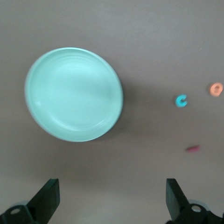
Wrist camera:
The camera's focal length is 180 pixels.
- the green plate at (74, 94) offset from the gripper tips along pointing direction: 0.232 m
- alignment offset from the tool axis to the green plate at (74, 94): 0.098 m left, 0.083 m up
